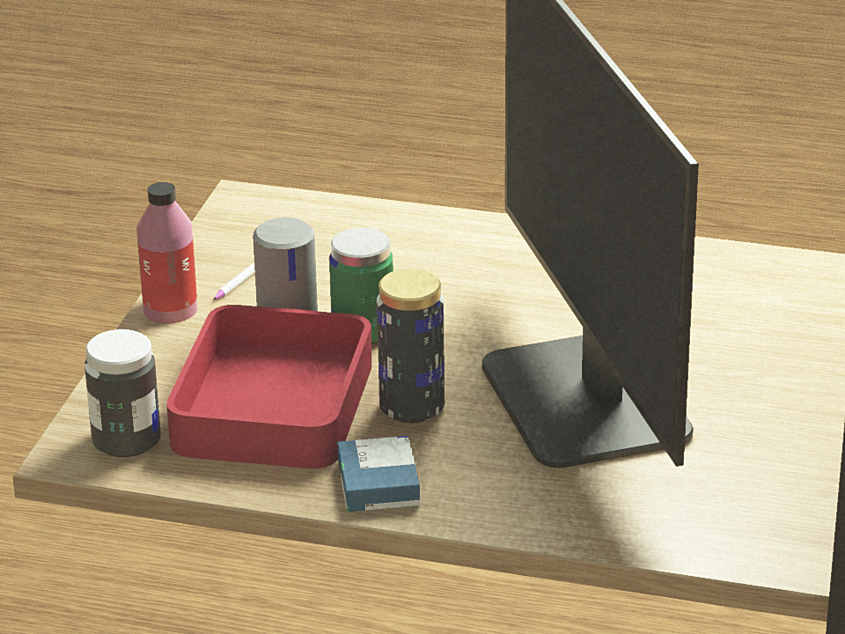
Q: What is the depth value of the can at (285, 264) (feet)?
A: 8.9 ft or so.
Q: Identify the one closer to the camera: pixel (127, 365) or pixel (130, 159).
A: Pixel (127, 365) is nearer.
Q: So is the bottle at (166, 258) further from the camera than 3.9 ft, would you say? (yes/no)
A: yes
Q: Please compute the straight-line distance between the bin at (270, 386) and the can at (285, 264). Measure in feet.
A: Roughly 0.4 ft in a straight line.
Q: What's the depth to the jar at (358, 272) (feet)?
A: That's 8.9 ft.
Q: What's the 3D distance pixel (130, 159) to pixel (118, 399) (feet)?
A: They're about 7.0 ft apart.
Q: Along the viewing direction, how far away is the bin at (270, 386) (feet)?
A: Around 8.8 ft.
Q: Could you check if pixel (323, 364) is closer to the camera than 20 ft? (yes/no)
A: yes
